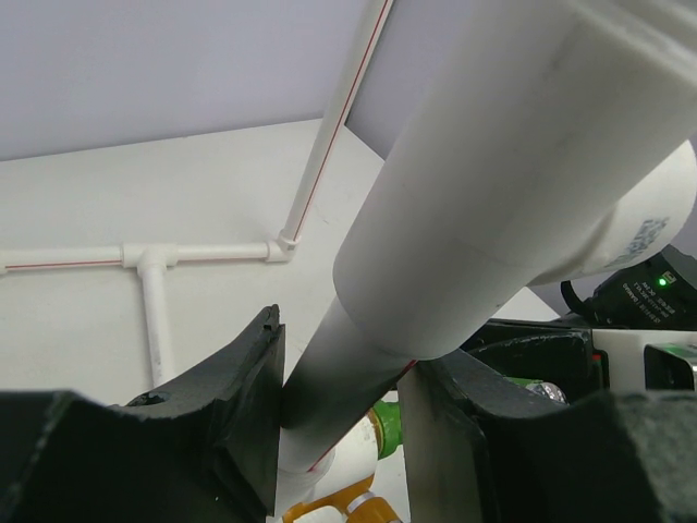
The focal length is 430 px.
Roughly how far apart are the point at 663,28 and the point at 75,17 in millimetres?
623

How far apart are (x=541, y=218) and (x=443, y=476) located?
52 mm

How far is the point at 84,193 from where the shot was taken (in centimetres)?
58.6

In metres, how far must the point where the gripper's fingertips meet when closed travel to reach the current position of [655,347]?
0.162

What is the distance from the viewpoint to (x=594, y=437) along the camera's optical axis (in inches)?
1.55

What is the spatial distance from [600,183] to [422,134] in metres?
0.028

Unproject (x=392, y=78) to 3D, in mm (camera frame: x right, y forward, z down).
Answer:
(100, 934, -421)

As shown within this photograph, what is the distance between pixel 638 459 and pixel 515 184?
0.133 ft

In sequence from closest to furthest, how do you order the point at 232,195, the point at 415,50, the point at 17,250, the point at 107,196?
the point at 17,250 → the point at 107,196 → the point at 232,195 → the point at 415,50

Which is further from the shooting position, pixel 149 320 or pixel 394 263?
pixel 149 320

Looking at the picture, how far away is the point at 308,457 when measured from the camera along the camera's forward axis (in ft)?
0.470

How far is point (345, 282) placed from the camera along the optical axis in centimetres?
9.4

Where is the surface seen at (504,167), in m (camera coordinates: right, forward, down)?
(0.023, 0.063, -0.015)

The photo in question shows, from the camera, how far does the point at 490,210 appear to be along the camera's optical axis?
67 millimetres

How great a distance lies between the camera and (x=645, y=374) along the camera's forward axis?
20.4 centimetres

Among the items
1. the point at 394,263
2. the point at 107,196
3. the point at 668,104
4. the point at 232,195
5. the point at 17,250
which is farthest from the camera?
the point at 232,195

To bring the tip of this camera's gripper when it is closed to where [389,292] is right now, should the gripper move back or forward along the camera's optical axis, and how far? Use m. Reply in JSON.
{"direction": "back", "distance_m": 0.064}

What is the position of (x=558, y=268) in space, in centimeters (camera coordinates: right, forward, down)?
(4.1, 8.4, -0.1)

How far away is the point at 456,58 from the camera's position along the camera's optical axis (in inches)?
2.60

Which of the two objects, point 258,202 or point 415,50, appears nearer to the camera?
point 258,202

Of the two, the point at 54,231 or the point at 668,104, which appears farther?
the point at 54,231

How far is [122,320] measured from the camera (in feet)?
1.648

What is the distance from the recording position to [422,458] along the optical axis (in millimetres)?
107

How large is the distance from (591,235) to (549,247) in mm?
16

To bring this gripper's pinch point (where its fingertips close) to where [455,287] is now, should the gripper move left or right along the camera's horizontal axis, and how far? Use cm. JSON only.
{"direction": "right", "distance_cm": 2.2}

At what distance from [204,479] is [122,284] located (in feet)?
1.732

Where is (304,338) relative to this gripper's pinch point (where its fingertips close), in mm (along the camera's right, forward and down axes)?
(-54, 428, 70)
